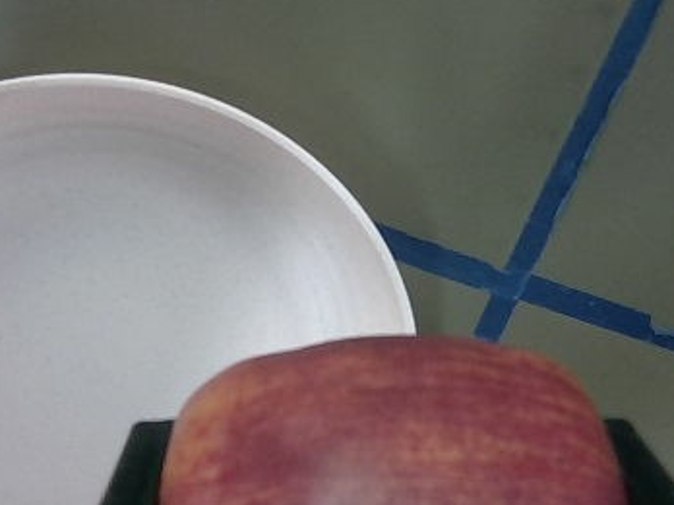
Do you think the point at 554,215 or the point at 394,453 is closer to the camera?
the point at 394,453

Could you check if the point at 374,355 is closer to the camera than 90 millimetres?
no

Tell me the distance from the viewpoint to the point at 624,192. A rough figure will do.
304 millimetres

Can you tell how far the point at 665,128 is from the camera? A rough figure will do.
299 millimetres

What is the distance between the camera and the point at 560,72? A rough figure will do.
287 millimetres

Depth of the point at 121,51 from the viewer? A rough figure will do.
266 millimetres

For the log: distance between the point at 560,72 and the point at 554,215? A rough figure will do.
47 millimetres

